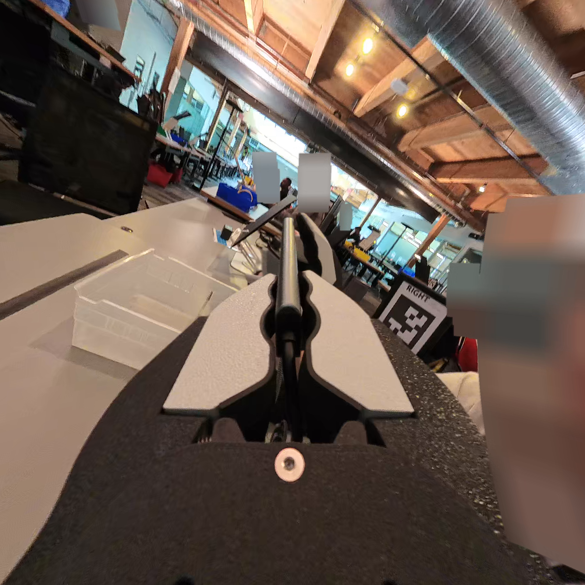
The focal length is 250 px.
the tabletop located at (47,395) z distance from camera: 0.285 m.
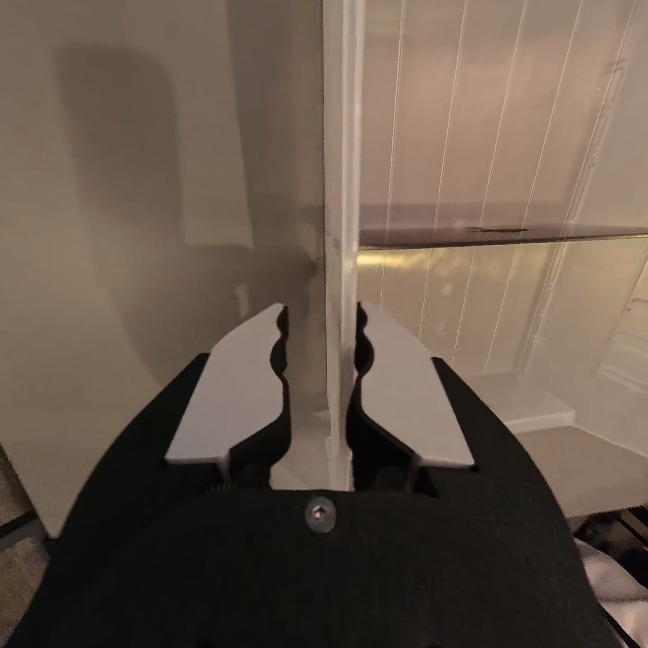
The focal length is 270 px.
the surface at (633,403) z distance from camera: 0.202 m.
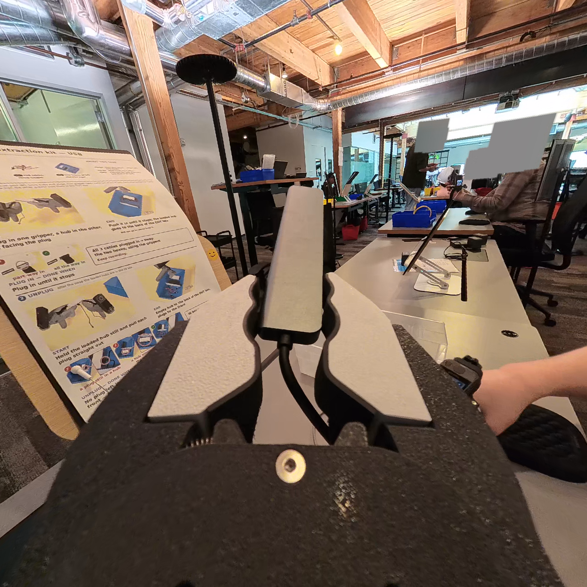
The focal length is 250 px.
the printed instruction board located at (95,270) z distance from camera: 0.359 m.
